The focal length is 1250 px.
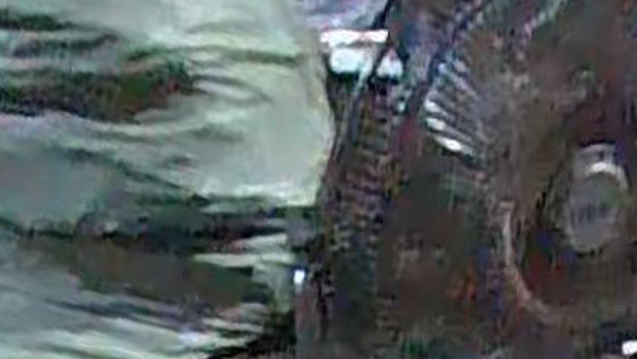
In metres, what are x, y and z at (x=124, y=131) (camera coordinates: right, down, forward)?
(-0.182, -0.045, 1.175)

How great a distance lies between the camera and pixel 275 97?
4.136 feet

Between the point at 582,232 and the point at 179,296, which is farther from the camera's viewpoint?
the point at 179,296

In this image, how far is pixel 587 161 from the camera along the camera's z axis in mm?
973

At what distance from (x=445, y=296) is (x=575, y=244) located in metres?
0.127

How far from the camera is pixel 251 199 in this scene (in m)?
1.214

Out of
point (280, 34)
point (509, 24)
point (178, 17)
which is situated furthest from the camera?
point (280, 34)

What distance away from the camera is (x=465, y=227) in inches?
40.22

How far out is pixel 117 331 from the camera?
125.0cm

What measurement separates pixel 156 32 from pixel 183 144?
152 millimetres

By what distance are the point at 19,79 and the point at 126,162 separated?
0.417 feet

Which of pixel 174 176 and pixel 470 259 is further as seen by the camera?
pixel 174 176

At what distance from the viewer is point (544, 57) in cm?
109.5

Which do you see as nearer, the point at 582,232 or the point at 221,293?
the point at 582,232

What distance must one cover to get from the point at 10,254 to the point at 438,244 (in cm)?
44.7

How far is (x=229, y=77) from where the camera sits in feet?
3.914

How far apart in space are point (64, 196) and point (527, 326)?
46.3cm

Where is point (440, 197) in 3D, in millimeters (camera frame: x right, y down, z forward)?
(98, 15, 997)

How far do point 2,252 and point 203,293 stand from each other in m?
0.201

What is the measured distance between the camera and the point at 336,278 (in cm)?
112.5

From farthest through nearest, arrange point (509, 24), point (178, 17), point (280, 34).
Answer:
point (280, 34), point (178, 17), point (509, 24)

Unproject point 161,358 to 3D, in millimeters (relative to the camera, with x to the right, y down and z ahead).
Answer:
(-158, 180, 1250)

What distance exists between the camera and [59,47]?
1.140 m
